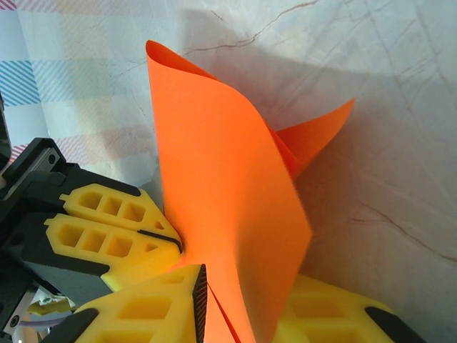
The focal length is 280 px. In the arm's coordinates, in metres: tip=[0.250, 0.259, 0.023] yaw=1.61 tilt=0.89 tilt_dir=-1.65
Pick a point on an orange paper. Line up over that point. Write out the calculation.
Orange paper: at (233, 209)
Where the gripper would land: (236, 274)
Gap right in the picture ≈ -0.003 m
Gap up in the picture ≈ 0.023 m
Picture right, in the arm's axes = (cos(yaw), sin(yaw)) = (cos(1.61), sin(1.61)) = (-0.039, 0.999)
Picture up, in the arm's axes = (-sin(yaw), cos(yaw)) = (-0.999, -0.039)
Move = gap right × picture right + gap up × picture up = -0.003 × (-0.039, 0.999) + 0.023 × (-0.999, -0.039) = (-0.023, -0.004) m
New position = tip + move = (0.250, 0.259) + (-0.023, -0.004) = (0.227, 0.255) m
Length of the move = √((-0.023)² + (-0.004)²) = 0.023 m
Already lined up (within 0.02 m)? 0.023 ≥ 0.02, so no
